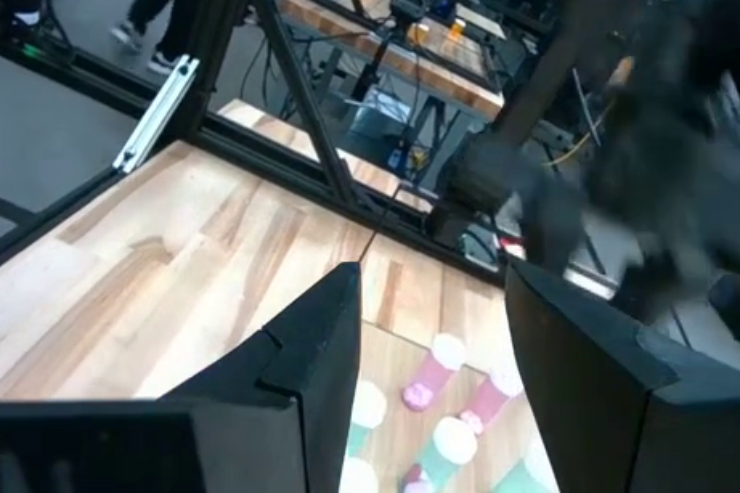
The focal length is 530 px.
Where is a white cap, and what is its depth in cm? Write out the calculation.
Pixel: (370, 397)
Edge pixels: (366, 427), (372, 385)
Apparent size = √((372 - 366)² + (427 - 385)²) = 42 px
Real size ≈ 2.4 cm
Distance = focal length × real size / apparent size = 530 × 2.4 / 42 = 30.3 cm
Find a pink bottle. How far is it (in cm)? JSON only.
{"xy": [443, 362], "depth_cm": 37.6}
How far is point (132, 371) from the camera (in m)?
0.370
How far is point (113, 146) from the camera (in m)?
2.023
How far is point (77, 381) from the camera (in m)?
0.346
